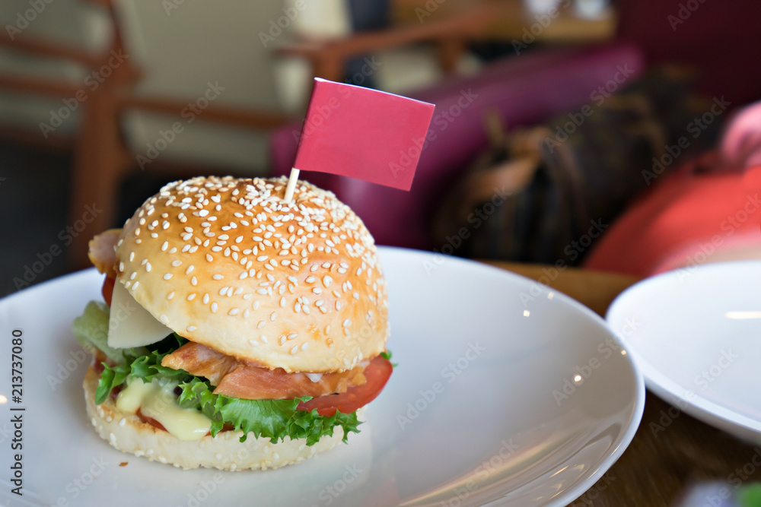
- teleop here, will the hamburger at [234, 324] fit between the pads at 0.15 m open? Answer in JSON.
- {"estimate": true}
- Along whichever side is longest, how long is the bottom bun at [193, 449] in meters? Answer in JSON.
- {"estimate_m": 0.087}
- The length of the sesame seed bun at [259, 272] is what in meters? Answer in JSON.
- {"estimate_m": 0.097}
